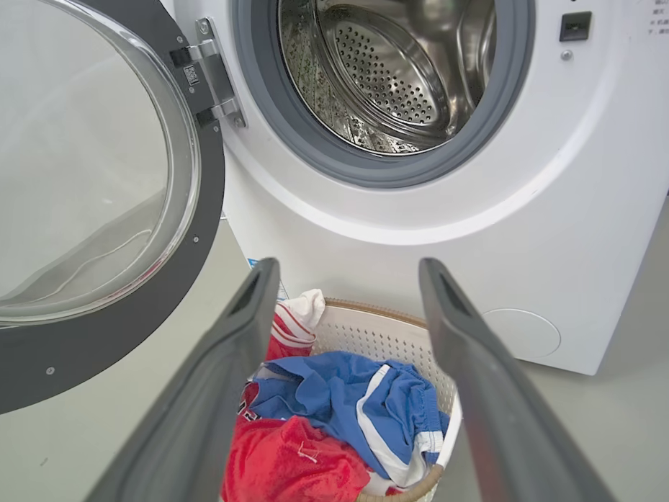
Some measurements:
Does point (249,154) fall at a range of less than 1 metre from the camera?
yes
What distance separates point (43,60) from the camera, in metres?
I'd estimate 0.358 metres.
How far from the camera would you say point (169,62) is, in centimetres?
Roughly 42.8 centimetres from the viewpoint.
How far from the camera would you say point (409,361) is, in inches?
21.7 inches.
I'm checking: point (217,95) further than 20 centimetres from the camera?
yes
